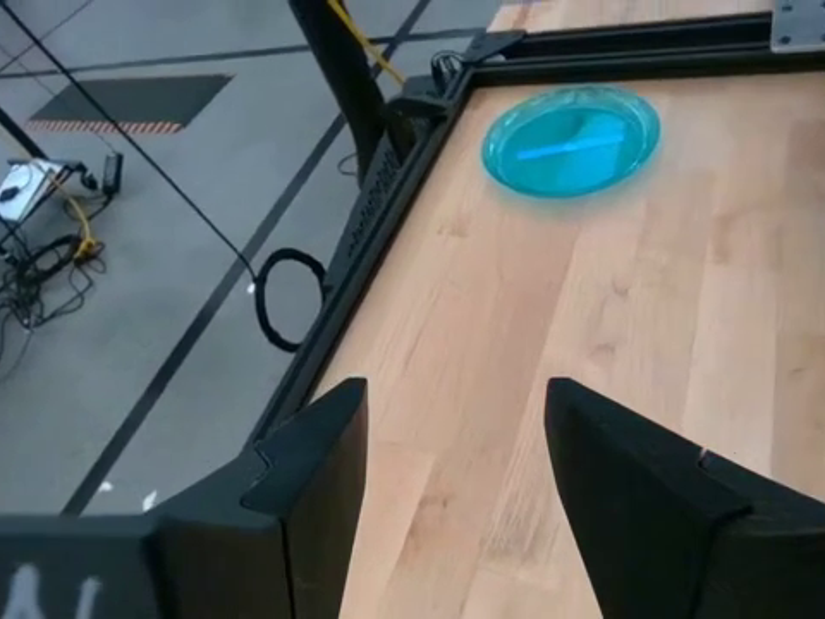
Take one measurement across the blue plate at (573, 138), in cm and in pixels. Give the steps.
Real size ≈ 15.2 cm
Opposite edges: (484, 156), (659, 129)
Size in the image = √((659 - 484)² + (156 - 129)²) = 177 px
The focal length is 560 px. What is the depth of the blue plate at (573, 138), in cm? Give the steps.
Depth = focal length · real size / size in the image = 560 · 15.2 / 177 = 48.1 cm
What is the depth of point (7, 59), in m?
4.17
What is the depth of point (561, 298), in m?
0.41
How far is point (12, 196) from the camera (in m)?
2.43
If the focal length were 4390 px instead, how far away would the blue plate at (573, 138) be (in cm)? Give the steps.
Depth = focal length · real size / size in the image = 4390 · 15.2 / 177 = 377.0 cm
